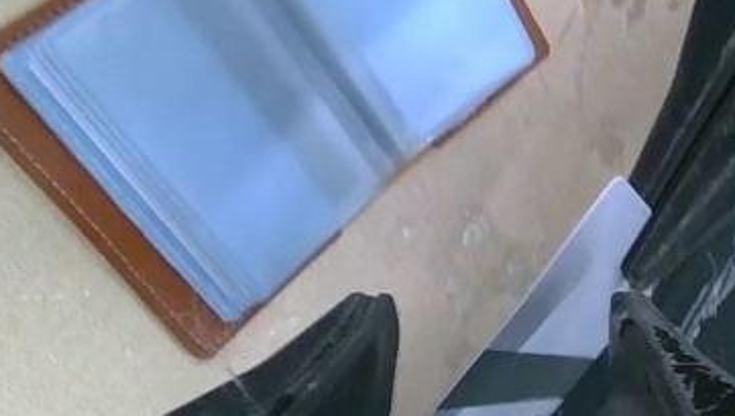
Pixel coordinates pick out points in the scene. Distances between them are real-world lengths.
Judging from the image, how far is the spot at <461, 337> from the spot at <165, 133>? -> 12.8 cm
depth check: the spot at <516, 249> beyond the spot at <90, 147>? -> Yes
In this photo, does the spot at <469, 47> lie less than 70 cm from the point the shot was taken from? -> Yes
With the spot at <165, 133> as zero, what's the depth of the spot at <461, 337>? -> 6.5 cm
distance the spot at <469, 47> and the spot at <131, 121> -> 10.9 cm
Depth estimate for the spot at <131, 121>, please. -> 24.9 cm
